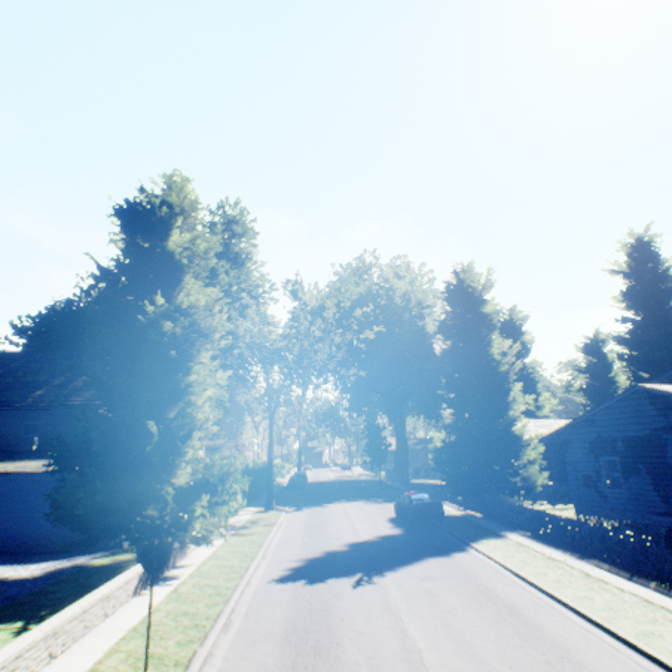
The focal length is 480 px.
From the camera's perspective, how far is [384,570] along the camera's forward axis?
661 inches

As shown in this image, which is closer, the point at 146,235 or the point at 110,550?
the point at 146,235

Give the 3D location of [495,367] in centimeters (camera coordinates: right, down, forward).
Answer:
(970, 190, 2880)

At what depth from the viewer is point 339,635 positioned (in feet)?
36.0

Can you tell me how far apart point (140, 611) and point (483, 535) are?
15.5 metres

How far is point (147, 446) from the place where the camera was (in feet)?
54.6

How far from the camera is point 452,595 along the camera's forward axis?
45.0 feet

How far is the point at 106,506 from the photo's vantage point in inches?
642

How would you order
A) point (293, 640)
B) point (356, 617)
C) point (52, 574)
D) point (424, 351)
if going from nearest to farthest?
1. point (293, 640)
2. point (356, 617)
3. point (52, 574)
4. point (424, 351)

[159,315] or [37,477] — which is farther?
[37,477]

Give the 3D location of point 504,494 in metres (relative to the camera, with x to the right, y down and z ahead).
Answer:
(9.99, 9.32, 28.30)

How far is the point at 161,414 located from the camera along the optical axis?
19043mm

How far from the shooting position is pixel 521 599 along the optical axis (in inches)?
520

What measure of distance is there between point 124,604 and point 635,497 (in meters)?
21.2

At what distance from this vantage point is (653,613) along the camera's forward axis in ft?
38.0

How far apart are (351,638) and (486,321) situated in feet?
75.3

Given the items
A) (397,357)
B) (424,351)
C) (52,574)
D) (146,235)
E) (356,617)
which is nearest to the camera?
(356,617)

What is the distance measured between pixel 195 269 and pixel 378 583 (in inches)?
572

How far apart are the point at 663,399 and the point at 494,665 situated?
16.5 metres

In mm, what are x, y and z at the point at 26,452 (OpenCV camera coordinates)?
(-17116, 6414, 26668)

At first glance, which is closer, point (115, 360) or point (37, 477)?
point (115, 360)

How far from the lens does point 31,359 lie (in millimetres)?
32831

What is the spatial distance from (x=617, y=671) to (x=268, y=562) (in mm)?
12532
